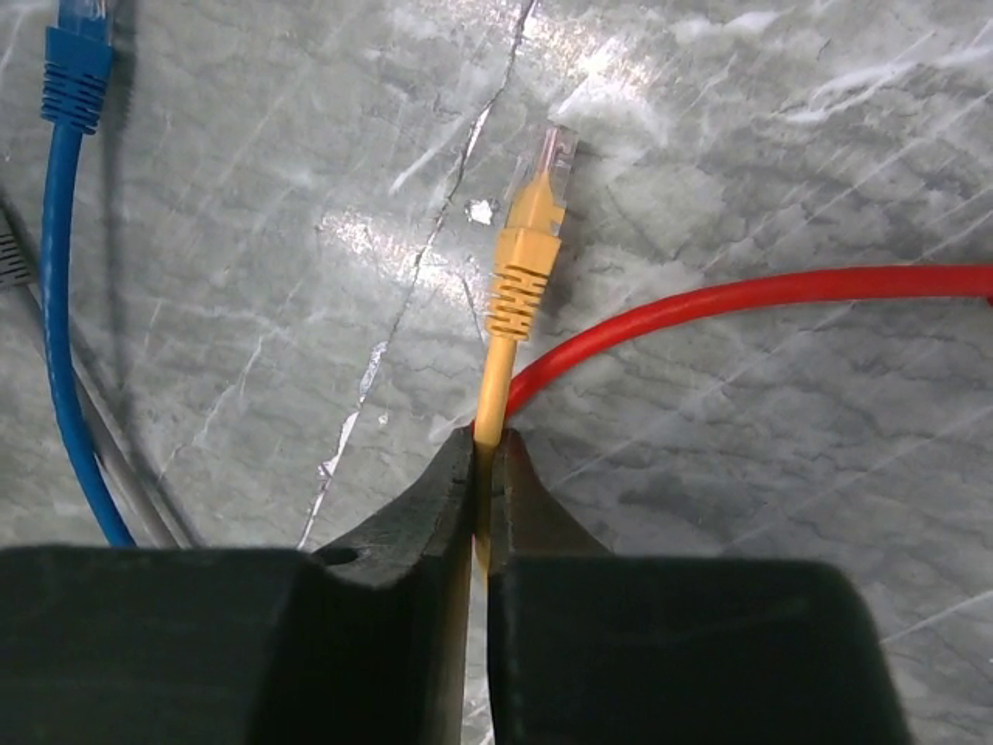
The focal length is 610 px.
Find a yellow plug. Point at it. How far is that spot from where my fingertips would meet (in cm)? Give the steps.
Where the fingertips would meet: pixel (486, 445), depth ≈ 14.9 cm
Yellow plug: pixel (529, 241), depth ≈ 11.7 cm
Forward = object depth - fingertip depth = 11.7 - 14.9 = -3.2 cm
Right of the fingertips ≈ 0.9 cm
Down from the fingertips ≈ -4.3 cm
Distance = sqrt(forward^2 + right^2 + down^2) = sqrt((-3.2)^2 + 0.9^2 + (-4.3)^2) = 5.4 cm
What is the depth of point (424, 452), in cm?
16.4
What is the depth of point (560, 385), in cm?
14.8
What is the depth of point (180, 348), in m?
0.18
